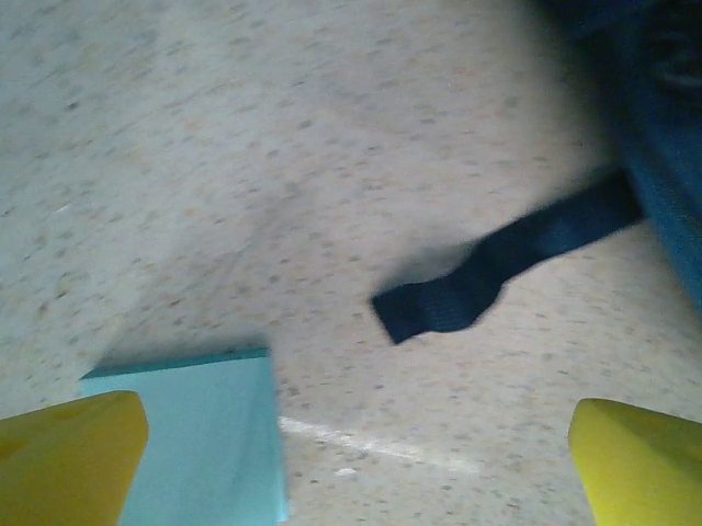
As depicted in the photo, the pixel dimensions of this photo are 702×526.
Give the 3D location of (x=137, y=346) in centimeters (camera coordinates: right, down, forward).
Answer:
(-9.1, 3.6, 18.2)

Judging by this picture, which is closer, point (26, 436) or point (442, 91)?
point (26, 436)

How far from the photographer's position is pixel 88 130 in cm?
16.9

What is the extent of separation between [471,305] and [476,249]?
0.032 m

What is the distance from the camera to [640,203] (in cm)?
20.0

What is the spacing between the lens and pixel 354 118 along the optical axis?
18.4 cm

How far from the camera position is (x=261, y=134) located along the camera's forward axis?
17.9 cm

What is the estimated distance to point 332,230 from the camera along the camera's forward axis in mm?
189

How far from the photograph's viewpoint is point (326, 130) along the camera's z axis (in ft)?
0.601

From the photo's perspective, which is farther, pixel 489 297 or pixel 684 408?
pixel 684 408

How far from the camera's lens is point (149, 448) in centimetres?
18.0

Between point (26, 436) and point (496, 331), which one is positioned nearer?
point (26, 436)

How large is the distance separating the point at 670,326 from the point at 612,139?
103 mm

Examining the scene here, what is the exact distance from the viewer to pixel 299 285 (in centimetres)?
18.9

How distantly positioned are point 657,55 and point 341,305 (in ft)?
0.501

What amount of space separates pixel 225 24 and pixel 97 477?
0.544 feet

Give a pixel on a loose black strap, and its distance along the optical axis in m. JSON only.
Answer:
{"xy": [494, 270], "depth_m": 0.198}

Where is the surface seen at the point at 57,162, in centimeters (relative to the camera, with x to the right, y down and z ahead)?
(-11.7, -4.0, 16.9)
